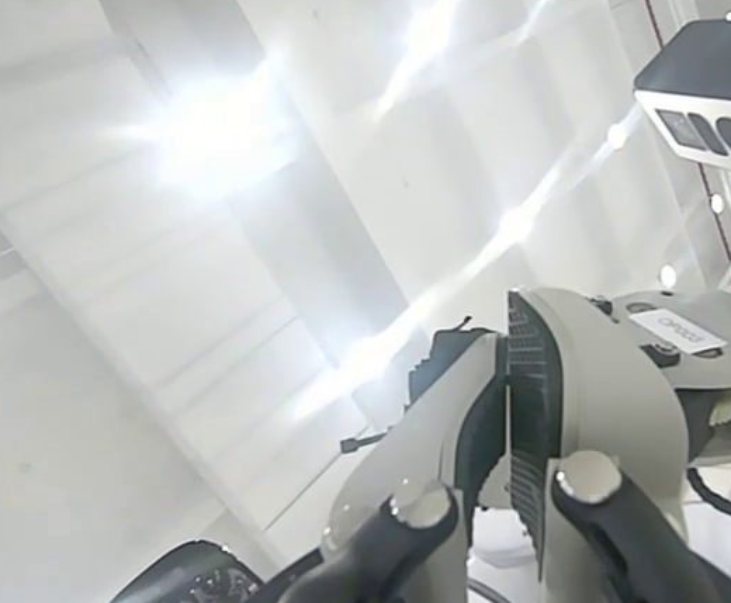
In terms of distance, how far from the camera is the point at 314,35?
13.354 feet

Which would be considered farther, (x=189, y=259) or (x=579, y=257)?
(x=579, y=257)

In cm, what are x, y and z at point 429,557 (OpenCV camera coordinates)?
(1.0, 3.6, 8.6)

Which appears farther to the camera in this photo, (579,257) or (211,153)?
(579,257)

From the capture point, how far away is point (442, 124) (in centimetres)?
464.7

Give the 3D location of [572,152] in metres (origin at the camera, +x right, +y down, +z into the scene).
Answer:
(1.933, -1.366, 5.526)

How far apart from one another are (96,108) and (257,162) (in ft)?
2.818

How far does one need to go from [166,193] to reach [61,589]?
1.817 m

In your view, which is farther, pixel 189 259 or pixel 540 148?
pixel 540 148

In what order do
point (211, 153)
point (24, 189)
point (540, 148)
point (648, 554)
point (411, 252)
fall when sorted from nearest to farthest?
point (648, 554) → point (24, 189) → point (211, 153) → point (411, 252) → point (540, 148)

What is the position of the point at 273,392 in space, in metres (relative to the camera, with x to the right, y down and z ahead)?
(-0.443, 0.498, 3.536)

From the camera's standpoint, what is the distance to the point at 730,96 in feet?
0.527

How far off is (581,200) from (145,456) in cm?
410.4

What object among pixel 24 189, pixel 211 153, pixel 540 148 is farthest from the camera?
pixel 540 148

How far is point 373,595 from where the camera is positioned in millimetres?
80

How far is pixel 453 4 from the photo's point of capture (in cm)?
489.9

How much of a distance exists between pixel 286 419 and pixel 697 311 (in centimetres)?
346.2

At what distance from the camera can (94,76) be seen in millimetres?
3203

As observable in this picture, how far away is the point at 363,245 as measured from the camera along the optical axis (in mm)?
4026

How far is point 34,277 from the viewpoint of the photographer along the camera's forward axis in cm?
310.0

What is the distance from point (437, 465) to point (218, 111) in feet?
12.223

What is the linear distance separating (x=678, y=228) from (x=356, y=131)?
4233 millimetres

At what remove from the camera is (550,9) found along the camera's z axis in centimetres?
556.5
